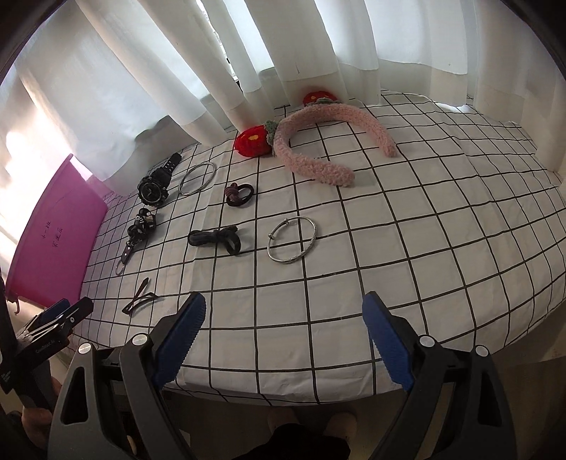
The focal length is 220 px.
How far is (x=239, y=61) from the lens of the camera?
0.803ft

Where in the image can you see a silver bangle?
(293, 245)

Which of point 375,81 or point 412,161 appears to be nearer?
point 412,161

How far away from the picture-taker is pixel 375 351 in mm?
141

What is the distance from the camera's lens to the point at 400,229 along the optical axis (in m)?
0.184

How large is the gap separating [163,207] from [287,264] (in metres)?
0.248

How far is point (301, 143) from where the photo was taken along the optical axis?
29.0cm

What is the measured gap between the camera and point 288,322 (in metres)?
0.174

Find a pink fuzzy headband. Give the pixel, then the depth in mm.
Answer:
(321, 171), 223 mm

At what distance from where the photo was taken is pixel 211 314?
198 millimetres

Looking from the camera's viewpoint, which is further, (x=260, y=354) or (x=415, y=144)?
(x=415, y=144)

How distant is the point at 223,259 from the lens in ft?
0.745

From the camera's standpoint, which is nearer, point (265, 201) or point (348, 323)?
point (348, 323)

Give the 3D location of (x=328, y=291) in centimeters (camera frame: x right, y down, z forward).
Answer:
(3.7, 4.2, 17.8)

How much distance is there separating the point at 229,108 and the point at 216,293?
10.29 inches

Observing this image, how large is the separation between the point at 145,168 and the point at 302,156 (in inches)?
16.08

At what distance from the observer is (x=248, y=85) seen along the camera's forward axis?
0.280m

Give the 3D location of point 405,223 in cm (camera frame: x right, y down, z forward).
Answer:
(11.7, -1.8, 18.5)

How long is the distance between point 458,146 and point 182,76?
0.471 metres
